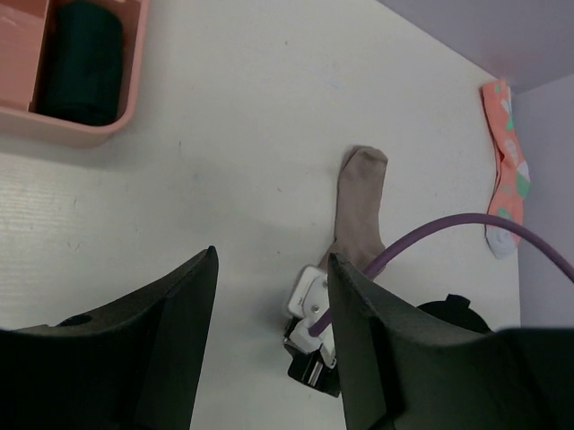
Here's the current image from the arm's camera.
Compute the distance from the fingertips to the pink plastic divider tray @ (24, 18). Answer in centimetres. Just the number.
32.6
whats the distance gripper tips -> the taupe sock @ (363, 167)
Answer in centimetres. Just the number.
38.4
